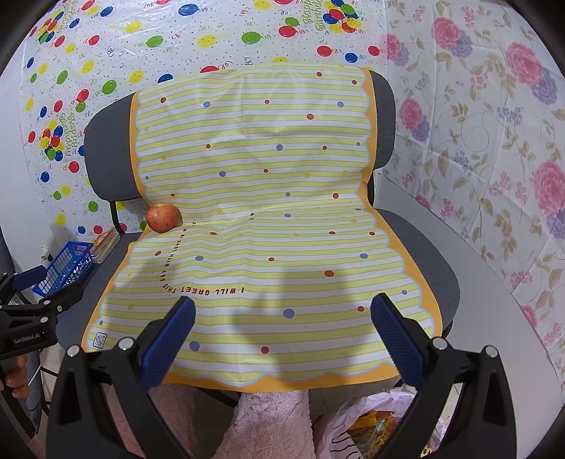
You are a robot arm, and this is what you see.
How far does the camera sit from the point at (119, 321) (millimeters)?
~261 mm.
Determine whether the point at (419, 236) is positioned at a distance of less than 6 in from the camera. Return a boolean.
False
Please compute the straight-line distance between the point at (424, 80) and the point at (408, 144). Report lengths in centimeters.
~23.6 cm.
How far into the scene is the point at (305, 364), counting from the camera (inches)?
~9.2 in.
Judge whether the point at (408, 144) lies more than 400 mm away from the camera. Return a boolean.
True
